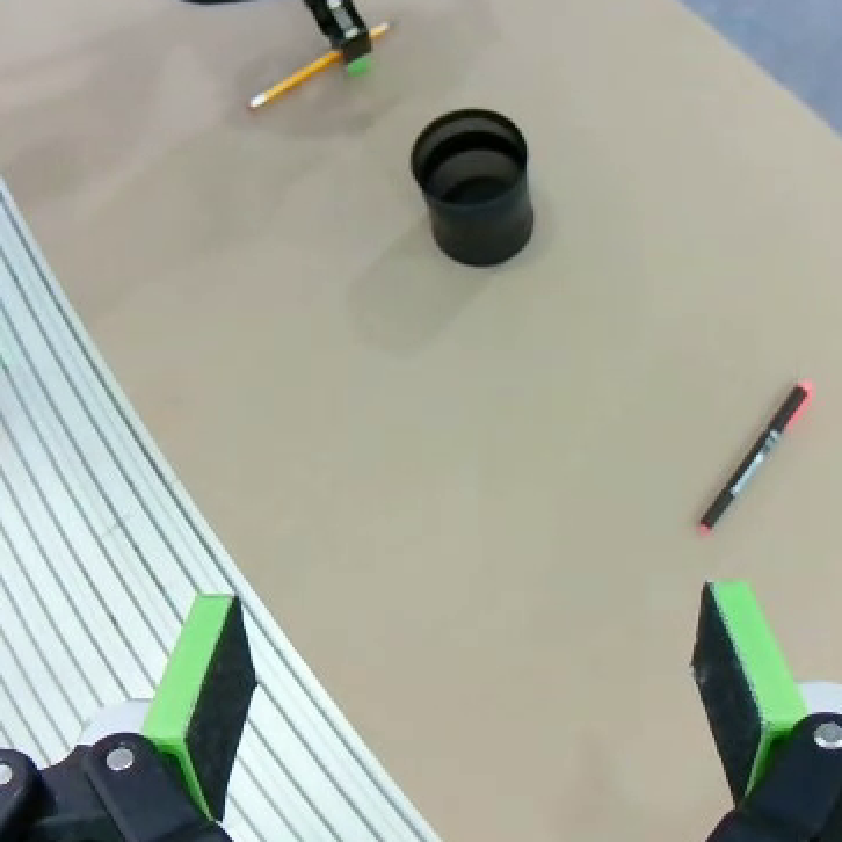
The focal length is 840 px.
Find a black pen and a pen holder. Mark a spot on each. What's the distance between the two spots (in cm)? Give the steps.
Black pen: pixel (796, 402), depth ~ 58.3 cm
Pen holder: pixel (467, 151), depth ~ 61.8 cm
Difference in the image plane ~ 30.5 cm
Depth difference = 61.8 - 58.3 = 3.5 cm
Total distance = sqrt(difference in the image plane**2 + depth difference**2) = sqrt(30.5**2 + 3.5**2) = 30.7 cm
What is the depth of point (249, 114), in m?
0.729
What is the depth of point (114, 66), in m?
0.773
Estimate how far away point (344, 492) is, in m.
0.613
